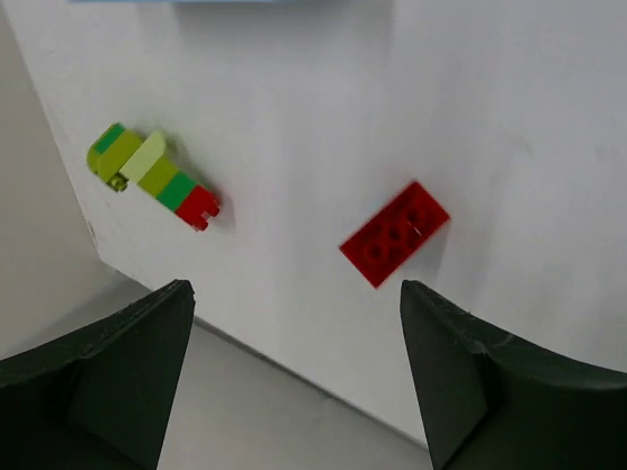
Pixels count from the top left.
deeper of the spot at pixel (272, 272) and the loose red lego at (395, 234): The spot at pixel (272, 272).
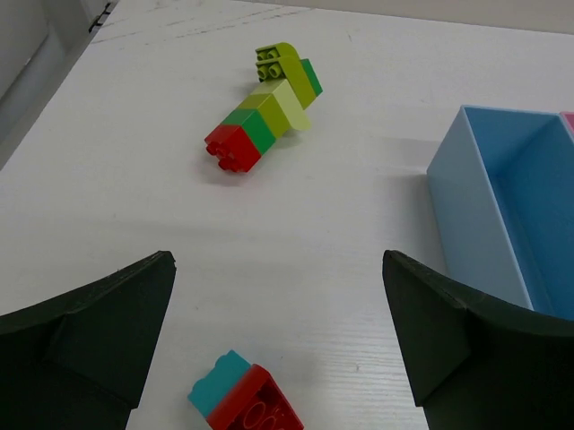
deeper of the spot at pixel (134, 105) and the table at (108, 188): The spot at pixel (134, 105).
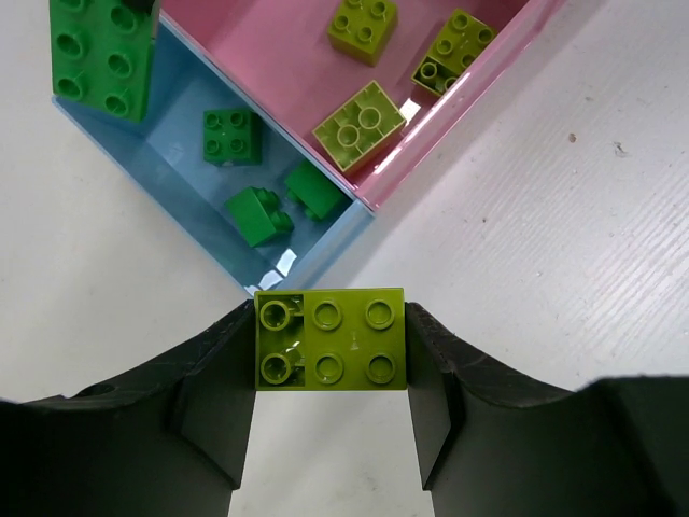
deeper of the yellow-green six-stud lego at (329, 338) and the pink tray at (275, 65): The pink tray.
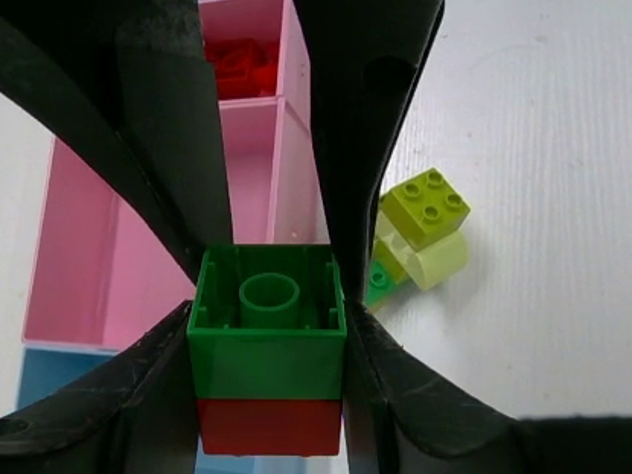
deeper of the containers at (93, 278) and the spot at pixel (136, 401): The containers at (93, 278).
